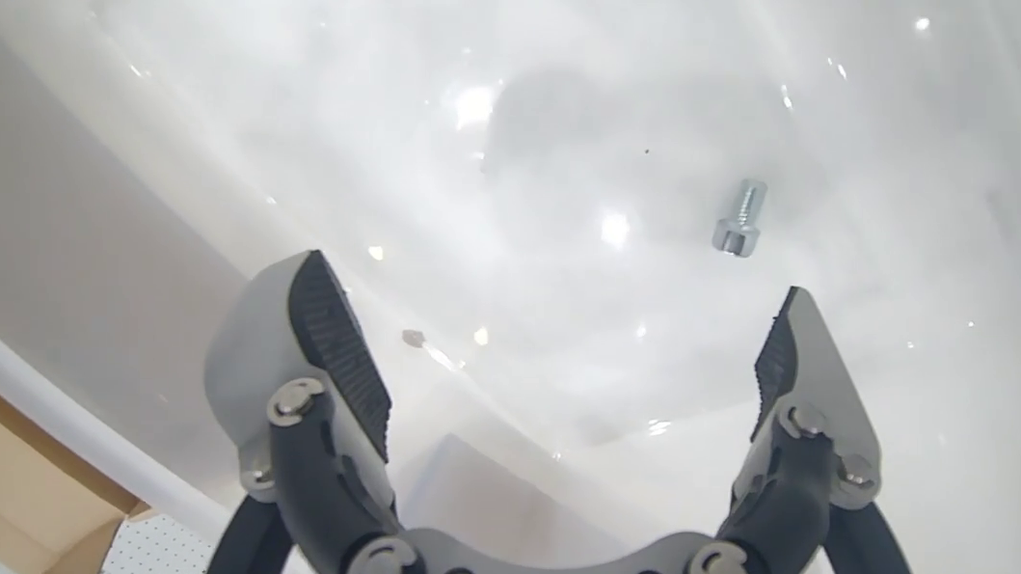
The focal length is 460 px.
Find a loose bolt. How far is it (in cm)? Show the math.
Pixel: (738, 218)
Edge pixels: (730, 253), (753, 179)
Apparent span = sqrt((753 - 730)^2 + (253 - 179)^2) = 77 px
Real span: about 2.4 cm
Distance = focal length * real span / apparent span = 460 * 2.4 / 77 = 14.3 cm
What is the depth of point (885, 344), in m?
0.154
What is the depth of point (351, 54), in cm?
14.3
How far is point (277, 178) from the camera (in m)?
0.179
